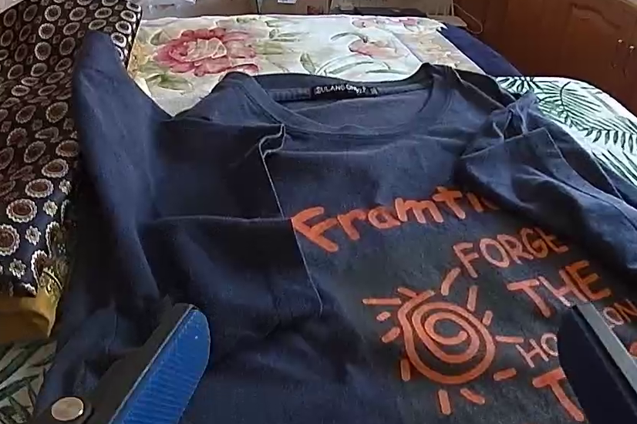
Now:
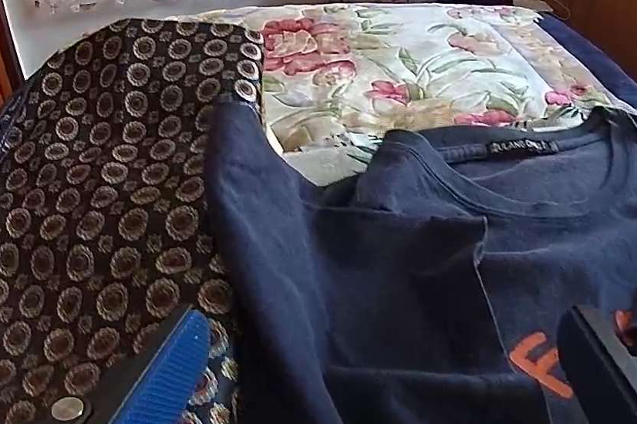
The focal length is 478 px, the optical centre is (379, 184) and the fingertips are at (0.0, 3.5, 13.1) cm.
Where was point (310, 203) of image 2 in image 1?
[154, 116]
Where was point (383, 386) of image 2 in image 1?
[177, 224]
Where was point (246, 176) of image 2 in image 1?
[101, 79]
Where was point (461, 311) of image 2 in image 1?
[253, 188]
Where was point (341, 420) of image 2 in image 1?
[137, 236]
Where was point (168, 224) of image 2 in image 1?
[47, 112]
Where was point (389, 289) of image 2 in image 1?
[203, 173]
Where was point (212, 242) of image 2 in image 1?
[74, 122]
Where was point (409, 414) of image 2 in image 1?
[191, 241]
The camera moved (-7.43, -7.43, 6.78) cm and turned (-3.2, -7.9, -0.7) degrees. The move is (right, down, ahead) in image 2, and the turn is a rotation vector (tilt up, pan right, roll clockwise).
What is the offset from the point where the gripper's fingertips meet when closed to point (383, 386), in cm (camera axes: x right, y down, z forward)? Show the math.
Same point in image 1: (177, 224)
Lens distortion: noticeable, but triangulation still works here
With the camera's turn undone = (177, 224) rotated by (3.2, 7.9, 0.7) degrees = (251, 194)
Shift in y = 194 − 386 = -192 px
Pixels from centre = 194 − 184 = 10 px
Depth = (focal length × move down − pixels from centre × move ahead) / shift = (478 × (-7.43) − 10 × 6.78) / (-192) = (-3551.54 − 67.8) / (-192) = -3619.34 / (-192) = 18.9 cm
Right of the camera ≈ 0.2 cm
Down from the camera ≈ 8.5 cm
Offset = (right, down, depth) − fingertips = (0.2, 8.5, 18.9) − (0.0, 3.5, 13.1) = (0.2, 5.0, 5.8) cm
Would the fingertips close on that exact spot? no
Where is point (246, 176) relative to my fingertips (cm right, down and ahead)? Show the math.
Same point in image 1: (101, 79)
Lens distortion: too large to triangulate
Estimated depth ≈ 18.8 cm
Right of the camera ≈ -5.4 cm
Down from the camera ≈ -0.3 cm
Offset = (right, down, depth) − fingertips = (-5.4, -0.3, 18.8) − (0.0, 3.5, 13.1) = (-5.4, -3.8, 5.7) cm
Would the fingertips close on that exact spot? no
